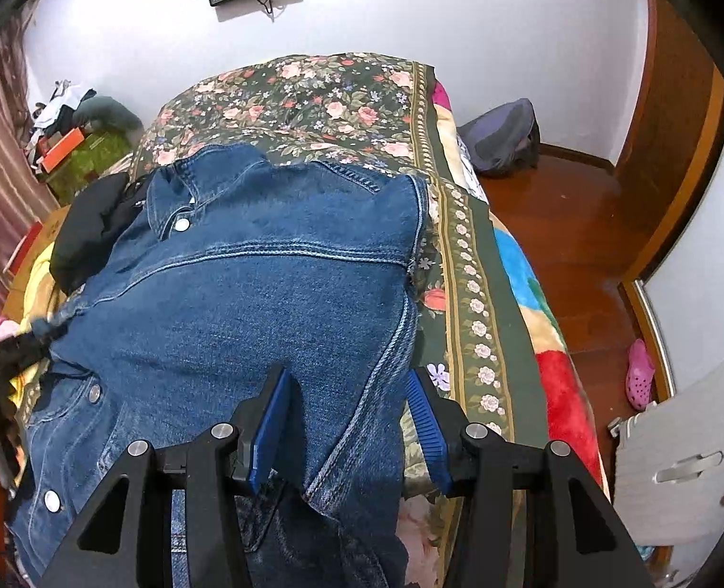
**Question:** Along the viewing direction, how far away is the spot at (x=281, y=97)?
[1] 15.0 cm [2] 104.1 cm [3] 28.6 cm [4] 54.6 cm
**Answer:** [4] 54.6 cm

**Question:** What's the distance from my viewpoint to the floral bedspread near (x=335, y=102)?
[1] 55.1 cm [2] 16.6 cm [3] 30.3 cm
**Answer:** [1] 55.1 cm

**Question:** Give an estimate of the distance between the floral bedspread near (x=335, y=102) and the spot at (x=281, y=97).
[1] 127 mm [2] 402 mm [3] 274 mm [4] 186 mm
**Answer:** [1] 127 mm

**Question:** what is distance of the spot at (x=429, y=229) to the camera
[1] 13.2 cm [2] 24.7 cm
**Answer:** [2] 24.7 cm

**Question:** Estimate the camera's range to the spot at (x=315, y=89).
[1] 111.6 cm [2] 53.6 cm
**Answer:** [2] 53.6 cm

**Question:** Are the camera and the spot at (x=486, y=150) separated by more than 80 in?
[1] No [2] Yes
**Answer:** [1] No

